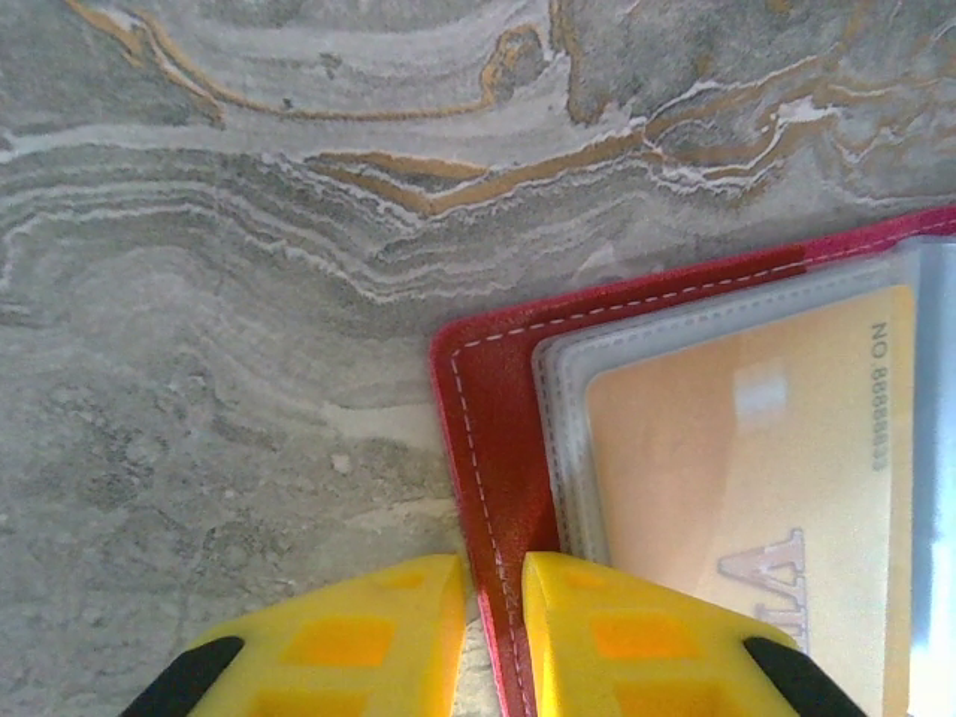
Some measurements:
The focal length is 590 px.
Lining my fingers up with the tan-yellow credit card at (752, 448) takes a sideways move of 3.9 cm to the right.
In this camera frame, the fingers aim at the tan-yellow credit card once they move up.
From the fingertips, the distance to the red card holder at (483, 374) comes to 3.5 cm.
